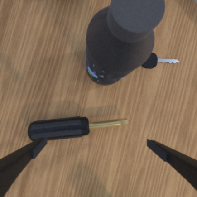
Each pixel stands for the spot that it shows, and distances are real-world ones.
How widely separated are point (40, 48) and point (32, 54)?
1.5cm

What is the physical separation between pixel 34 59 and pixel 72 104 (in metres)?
0.083

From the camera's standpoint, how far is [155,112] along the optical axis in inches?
8.27

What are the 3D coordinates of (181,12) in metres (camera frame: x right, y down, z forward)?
(0.119, -0.125, 0.219)

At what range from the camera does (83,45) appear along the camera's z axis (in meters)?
0.204

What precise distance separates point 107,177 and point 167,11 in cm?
24.9

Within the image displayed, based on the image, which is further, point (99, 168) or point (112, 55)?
point (99, 168)

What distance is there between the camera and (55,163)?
7.64 inches

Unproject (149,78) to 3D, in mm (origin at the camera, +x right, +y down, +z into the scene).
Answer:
(71, -28, 211)

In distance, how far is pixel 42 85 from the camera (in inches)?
7.73

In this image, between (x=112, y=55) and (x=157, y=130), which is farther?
(x=157, y=130)

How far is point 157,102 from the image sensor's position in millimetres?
211

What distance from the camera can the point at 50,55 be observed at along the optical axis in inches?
7.83

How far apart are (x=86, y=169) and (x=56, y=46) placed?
0.173m

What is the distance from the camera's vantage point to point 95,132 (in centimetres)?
20.1

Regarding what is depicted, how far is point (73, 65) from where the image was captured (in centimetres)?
20.1
